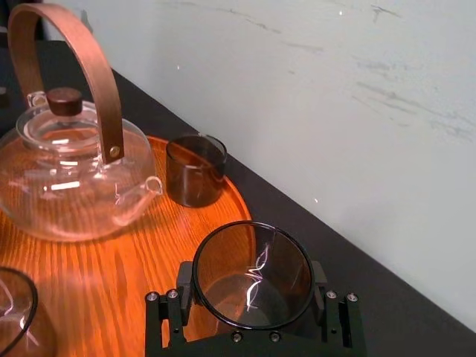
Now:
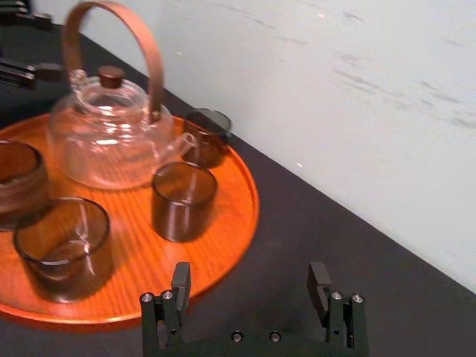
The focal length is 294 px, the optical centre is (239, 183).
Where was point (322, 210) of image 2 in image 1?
[344, 261]
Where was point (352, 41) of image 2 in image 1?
[382, 44]
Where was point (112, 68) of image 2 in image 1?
[68, 90]
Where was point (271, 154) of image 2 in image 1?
[281, 184]
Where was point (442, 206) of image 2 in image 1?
out of view
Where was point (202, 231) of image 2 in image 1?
hidden
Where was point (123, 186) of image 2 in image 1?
[85, 238]
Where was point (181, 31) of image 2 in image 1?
[178, 42]
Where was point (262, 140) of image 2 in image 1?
[271, 168]
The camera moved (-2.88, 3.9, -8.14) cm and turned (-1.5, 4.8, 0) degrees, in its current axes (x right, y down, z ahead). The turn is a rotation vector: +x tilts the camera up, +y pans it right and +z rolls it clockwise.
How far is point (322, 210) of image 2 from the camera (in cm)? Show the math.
Match in image 1: (344, 261)
Lens distortion: small
Without the rotation = (344, 261) rotated by (1.5, -4.8, 0) degrees = (316, 251)
Disparity in y = 251 - 210 = 41 px
Pixels from centre = 251 - 183 = 68 px
Depth = (focal length * move down - pixels from centre * move ahead) / disparity = (294 * 3.9 - 68 * (-8.14)) / 41 = (1146.6 - (-553.52)) / 41 = 1700.12 / 41 = 41.5 cm
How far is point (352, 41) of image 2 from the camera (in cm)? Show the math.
Match in image 1: (382, 44)
Lens distortion: small
Without the rotation = (382, 44) rotated by (1.5, -4.8, 0) degrees = (354, 40)
Disparity in x = 354 - 352 = 2 px, too small to triangulate
Depth ≈ 34.7 cm
